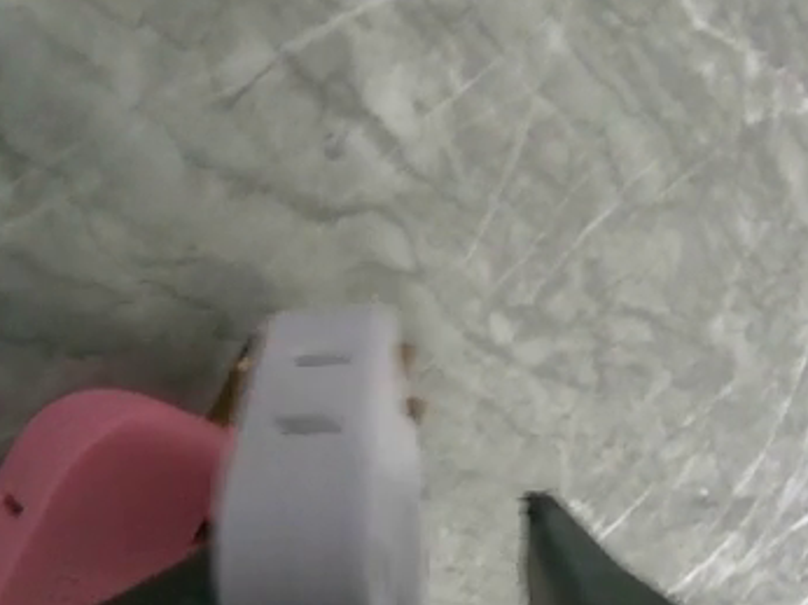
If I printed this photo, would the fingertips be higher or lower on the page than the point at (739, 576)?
higher

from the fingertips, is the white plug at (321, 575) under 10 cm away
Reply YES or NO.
YES

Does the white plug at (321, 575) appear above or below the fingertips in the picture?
below

